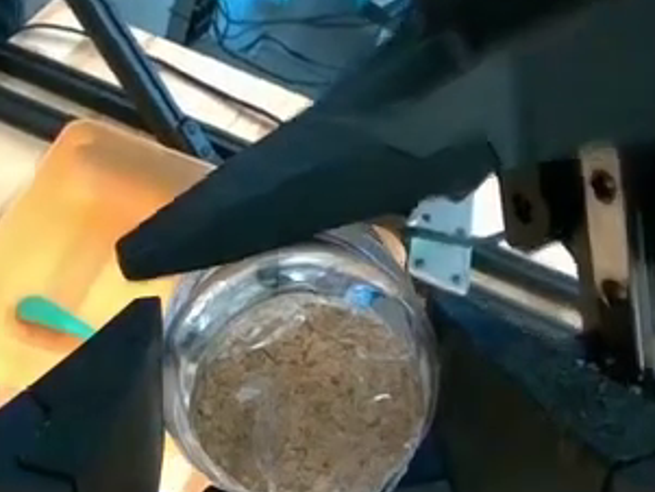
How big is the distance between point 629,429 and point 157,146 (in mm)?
475

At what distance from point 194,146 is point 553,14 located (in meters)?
0.454

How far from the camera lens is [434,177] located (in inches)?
3.76

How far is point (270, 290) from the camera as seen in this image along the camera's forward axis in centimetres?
9.2

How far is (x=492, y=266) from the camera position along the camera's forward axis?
60.7 centimetres

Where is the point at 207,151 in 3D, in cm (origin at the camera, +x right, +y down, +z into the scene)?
(-9.4, -7.4, 54.1)

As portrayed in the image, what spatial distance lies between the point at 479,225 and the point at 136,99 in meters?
0.305

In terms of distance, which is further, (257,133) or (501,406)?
(257,133)

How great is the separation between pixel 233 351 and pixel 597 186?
0.077 meters

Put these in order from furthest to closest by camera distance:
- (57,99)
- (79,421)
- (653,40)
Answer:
(57,99) → (653,40) → (79,421)

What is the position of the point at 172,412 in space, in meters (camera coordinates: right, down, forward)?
(-0.020, 0.021, 0.091)

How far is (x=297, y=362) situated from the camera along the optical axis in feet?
0.295

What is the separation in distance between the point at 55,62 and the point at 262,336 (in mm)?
575

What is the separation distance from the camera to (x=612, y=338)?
0.140 m

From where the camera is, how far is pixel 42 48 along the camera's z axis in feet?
1.983

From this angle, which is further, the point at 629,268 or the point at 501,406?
the point at 629,268

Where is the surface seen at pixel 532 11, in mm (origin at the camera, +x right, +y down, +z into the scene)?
(30, -35, 108)

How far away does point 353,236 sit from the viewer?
10.5cm

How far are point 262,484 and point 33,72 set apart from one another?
566mm

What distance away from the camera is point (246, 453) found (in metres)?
0.092

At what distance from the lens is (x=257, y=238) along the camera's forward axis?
0.316 feet

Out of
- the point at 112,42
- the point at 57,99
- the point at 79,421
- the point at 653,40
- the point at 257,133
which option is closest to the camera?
the point at 79,421

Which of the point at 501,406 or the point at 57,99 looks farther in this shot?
the point at 57,99
